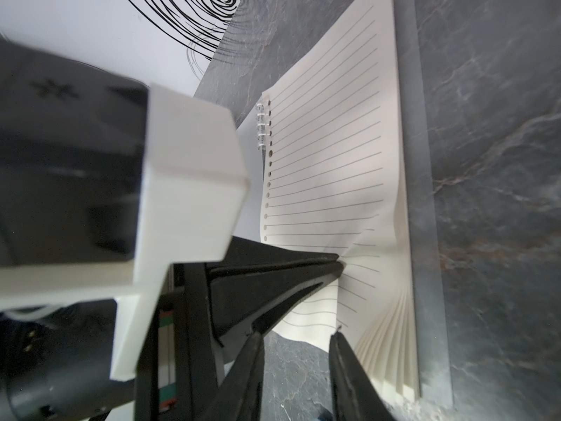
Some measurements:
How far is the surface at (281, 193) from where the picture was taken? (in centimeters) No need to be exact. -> 21 cm
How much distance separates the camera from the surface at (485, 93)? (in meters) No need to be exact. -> 0.09 m
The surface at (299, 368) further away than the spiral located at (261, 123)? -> No
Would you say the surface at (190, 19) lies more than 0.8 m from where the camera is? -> No
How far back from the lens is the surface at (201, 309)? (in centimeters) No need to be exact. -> 10 cm
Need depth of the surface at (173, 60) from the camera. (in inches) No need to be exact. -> 22 in
